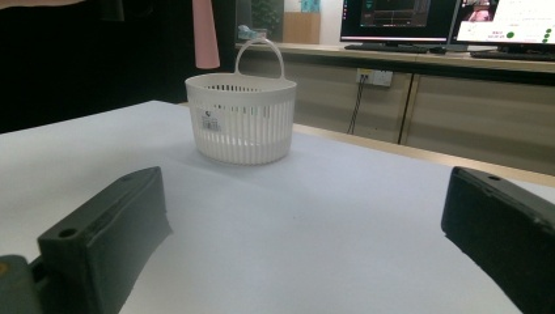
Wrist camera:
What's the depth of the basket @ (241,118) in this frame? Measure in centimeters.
~35 centimeters
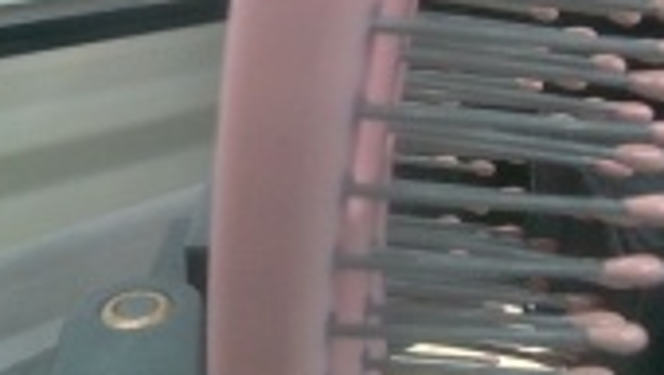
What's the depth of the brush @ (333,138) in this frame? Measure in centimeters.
~6 centimeters
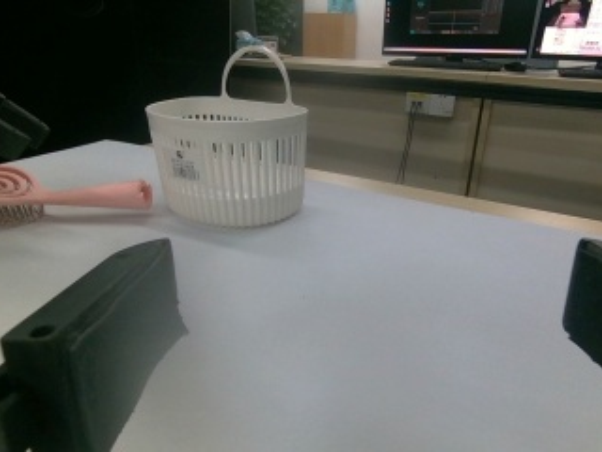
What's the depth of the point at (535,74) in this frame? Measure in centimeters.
~132 centimeters
